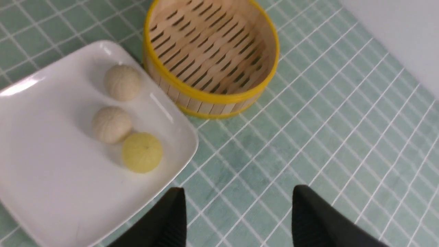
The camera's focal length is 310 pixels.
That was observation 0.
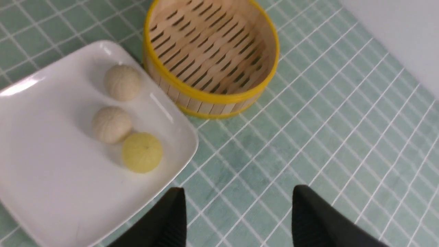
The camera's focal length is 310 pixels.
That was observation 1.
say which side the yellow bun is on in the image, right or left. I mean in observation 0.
left

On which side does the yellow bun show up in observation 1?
left

